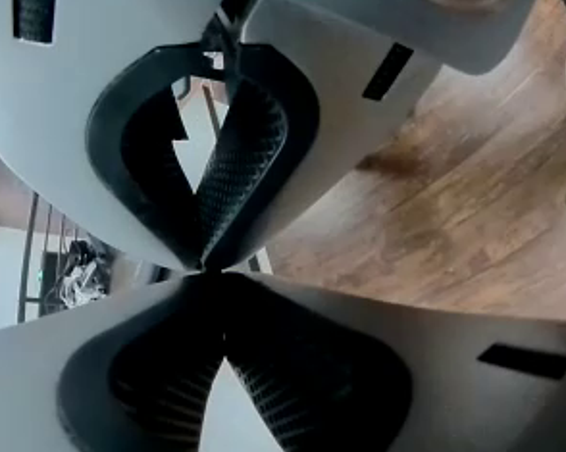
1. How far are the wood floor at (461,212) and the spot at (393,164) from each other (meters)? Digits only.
0.299
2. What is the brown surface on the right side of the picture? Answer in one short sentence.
It is a floor with a wood-plank look.
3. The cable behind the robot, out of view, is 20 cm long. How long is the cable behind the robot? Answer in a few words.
20 cm
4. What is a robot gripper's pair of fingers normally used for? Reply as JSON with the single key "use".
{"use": "grasping and holding objects"}
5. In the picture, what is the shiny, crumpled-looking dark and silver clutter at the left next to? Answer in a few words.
Thin dark upright bars
